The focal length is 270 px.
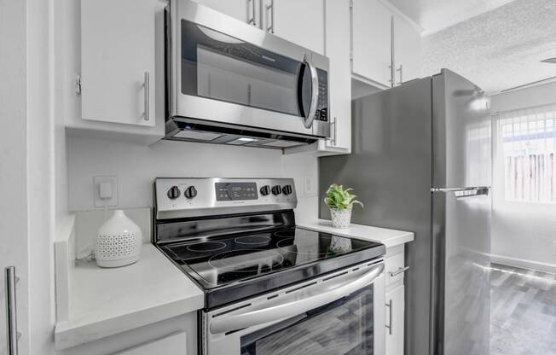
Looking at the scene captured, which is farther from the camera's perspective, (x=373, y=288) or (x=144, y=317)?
(x=373, y=288)

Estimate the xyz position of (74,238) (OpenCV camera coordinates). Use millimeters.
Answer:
(-740, 222, 984)

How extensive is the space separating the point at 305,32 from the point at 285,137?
0.57 metres

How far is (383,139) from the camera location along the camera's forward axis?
61.4 inches

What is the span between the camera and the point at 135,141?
115 cm

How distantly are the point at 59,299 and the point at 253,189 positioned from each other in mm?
1006

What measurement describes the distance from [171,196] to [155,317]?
0.66 meters

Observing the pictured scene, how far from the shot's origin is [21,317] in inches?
19.1

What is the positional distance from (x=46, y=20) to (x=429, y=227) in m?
1.57

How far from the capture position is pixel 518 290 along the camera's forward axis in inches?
117

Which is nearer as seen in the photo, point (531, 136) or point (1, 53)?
point (1, 53)

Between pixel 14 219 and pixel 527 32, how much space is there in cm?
325

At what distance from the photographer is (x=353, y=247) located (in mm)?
1157

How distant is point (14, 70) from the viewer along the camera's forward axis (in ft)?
1.54

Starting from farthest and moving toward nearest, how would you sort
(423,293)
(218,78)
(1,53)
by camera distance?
1. (423,293)
2. (218,78)
3. (1,53)

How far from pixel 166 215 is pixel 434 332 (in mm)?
1400

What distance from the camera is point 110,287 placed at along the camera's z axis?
0.76m

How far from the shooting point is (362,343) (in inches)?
45.8

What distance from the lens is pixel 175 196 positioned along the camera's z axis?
4.04 feet

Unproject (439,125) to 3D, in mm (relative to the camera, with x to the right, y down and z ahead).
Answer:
(793, -253, 1327)

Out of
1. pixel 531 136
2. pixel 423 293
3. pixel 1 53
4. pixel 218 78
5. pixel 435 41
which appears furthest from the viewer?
pixel 531 136

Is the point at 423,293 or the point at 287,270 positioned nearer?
the point at 287,270

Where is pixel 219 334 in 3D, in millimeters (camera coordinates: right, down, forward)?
(-155, 418, 719)
